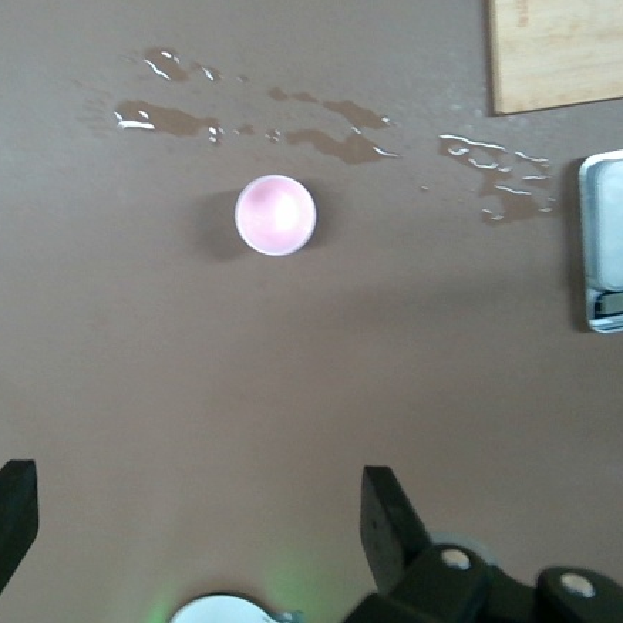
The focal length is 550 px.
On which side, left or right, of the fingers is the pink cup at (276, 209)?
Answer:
right
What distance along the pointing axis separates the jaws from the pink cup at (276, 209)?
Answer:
~0.404 meters
